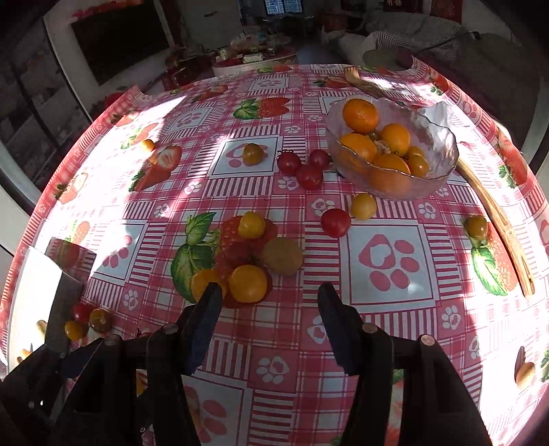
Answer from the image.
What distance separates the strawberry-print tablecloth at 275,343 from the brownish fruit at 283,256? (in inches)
2.2 in
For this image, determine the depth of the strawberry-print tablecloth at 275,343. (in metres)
0.119 m
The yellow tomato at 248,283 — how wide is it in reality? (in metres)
0.023 m
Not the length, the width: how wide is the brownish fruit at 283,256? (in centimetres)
2.7 cm
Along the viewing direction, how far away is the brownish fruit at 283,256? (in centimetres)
13.0 cm
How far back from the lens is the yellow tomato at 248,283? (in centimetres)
12.2 cm
